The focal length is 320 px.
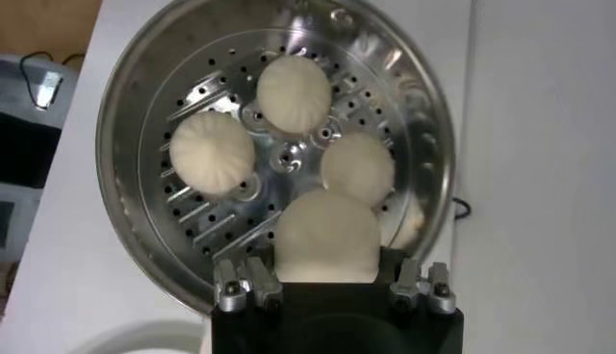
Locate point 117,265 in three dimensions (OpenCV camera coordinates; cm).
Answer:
(-25.3, 11.1, 41.4)

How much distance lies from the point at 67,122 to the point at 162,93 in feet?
0.733

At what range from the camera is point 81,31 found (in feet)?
3.697

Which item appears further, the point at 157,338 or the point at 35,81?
the point at 35,81

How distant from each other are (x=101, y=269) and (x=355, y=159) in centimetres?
35.8

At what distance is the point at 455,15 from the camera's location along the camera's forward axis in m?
0.577

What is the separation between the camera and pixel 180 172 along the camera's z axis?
28.0cm

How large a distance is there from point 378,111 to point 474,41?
362 mm

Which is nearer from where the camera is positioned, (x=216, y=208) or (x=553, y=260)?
(x=216, y=208)

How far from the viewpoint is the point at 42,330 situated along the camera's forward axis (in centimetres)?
38.9

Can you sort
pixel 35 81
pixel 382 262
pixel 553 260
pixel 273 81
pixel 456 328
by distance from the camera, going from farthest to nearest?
pixel 35 81 > pixel 553 260 > pixel 273 81 > pixel 382 262 > pixel 456 328

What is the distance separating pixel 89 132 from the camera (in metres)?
0.431

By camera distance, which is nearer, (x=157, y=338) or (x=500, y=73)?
(x=157, y=338)

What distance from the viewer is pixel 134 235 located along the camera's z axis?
0.233 m

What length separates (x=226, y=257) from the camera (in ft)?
1.003

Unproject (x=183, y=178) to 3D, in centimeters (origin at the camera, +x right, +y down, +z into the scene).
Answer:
(-11.3, -0.2, 28.1)

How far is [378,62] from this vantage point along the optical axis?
1.064 feet

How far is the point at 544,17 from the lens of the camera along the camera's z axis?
0.604m

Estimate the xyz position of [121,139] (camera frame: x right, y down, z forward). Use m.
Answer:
(-0.155, -0.034, 0.259)

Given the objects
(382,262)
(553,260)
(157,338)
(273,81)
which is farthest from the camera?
(553,260)

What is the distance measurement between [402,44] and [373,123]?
0.083 m

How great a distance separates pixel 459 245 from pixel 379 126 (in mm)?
282

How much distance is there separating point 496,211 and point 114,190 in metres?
0.541
